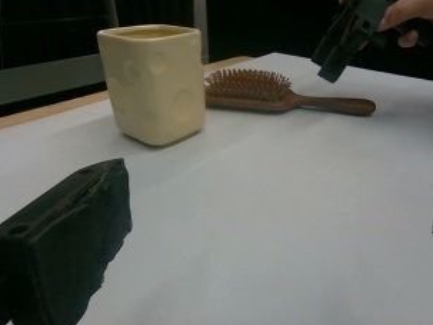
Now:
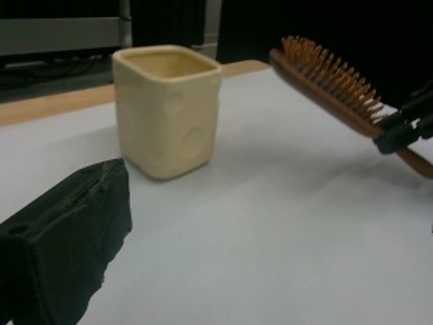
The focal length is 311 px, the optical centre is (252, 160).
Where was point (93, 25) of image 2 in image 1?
[90, 62]
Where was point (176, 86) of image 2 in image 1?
[157, 45]
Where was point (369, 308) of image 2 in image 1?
[371, 220]
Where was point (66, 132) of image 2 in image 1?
[66, 124]
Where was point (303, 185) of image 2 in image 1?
[297, 137]
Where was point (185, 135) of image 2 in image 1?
[173, 97]
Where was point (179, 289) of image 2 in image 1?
[181, 223]
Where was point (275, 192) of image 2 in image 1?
[269, 145]
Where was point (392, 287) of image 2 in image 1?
[393, 202]
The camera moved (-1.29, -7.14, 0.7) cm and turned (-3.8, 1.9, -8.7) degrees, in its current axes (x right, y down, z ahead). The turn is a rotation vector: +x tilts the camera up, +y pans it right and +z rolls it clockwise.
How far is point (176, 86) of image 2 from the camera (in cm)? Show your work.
Match in image 1: (157, 45)
Lens distortion: small
With the camera's turn undone = (157, 45) rotated by (3.8, -1.9, 8.7) degrees = (164, 5)
Disparity in y = 5 - 86 = -81 px
Pixels from centre = 5 - 160 = -155 px
Depth = (focal length * move down - pixels from centre * move ahead) / disparity = (311 * (-7.14) - (-155) * 0.7) / (-81) = (-2220.54 - (-108.5)) / (-81) = -2112.04 / (-81) = 26.1 cm
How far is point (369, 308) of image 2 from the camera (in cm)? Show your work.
Match in image 1: (371, 220)
Lens distortion: small
With the camera's turn undone = (371, 220) rotated by (3.8, -1.9, 8.7) degrees = (349, 214)
Disparity in y = 214 - 308 = -94 px
Pixels from centre = 214 - 160 = 54 px
Depth = (focal length * move down - pixels from centre * move ahead) / disparity = (311 * (-7.14) - 54 * 0.7) / (-94) = (-2220.54 - 37.8) / (-94) = -2258.34 / (-94) = 24.0 cm
